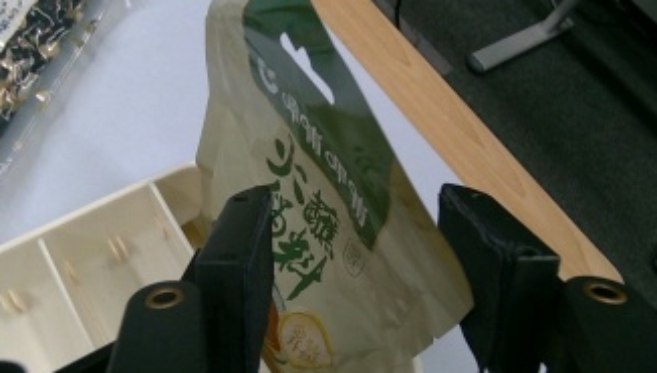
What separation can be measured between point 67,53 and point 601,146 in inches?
58.89

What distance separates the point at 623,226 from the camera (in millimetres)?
1257

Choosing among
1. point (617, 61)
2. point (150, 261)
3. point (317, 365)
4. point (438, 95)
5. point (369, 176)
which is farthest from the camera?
point (617, 61)

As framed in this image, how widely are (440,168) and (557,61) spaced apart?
1424mm

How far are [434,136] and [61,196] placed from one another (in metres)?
0.253

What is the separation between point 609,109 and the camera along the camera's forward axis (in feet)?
4.765

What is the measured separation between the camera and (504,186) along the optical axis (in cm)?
34.2

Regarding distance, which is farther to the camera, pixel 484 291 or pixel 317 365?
pixel 317 365

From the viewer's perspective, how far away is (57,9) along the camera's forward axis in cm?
27.0

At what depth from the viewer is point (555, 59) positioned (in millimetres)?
1491

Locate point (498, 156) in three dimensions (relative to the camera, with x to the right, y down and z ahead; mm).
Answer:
(137, -24, 356)

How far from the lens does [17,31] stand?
0.255 meters

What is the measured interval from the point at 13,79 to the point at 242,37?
0.192 metres

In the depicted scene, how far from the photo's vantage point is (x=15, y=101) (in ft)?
0.784

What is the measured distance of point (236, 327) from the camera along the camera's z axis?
70 millimetres

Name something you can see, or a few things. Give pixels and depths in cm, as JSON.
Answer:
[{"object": "cream bin", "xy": [43, 281], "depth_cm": 20.2}]

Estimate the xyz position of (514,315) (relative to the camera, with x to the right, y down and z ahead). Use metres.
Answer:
(0.031, 0.022, 0.074)

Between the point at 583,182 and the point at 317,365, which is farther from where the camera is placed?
the point at 583,182
